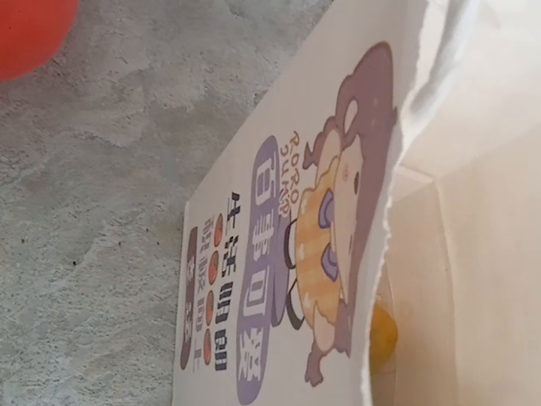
range to the point at x=31, y=169 (cm):
33
the point at x=208, y=232-the point at x=72, y=220 closer to camera:
point at x=208, y=232
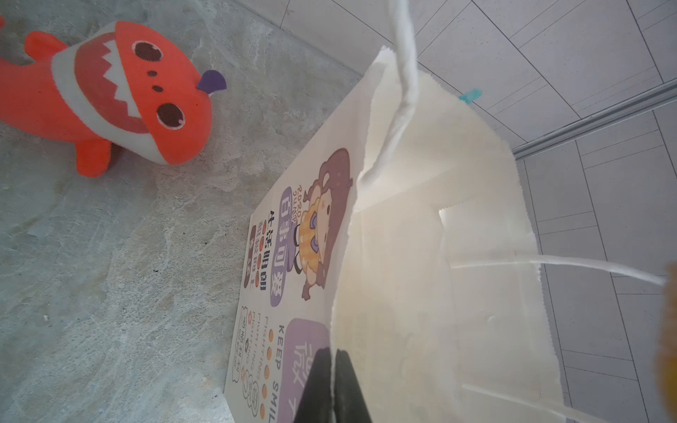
range to the point at x=457, y=40 (cm):
49
the point at x=360, y=173-the point at x=586, y=224 closer to camera:
point at x=360, y=173
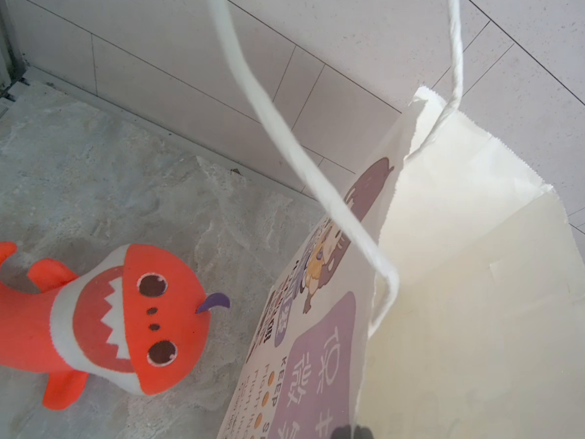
range to the point at x=221, y=236 (cm):
47
the point at x=475, y=191-the point at x=172, y=28 closer to camera:
point at x=475, y=191
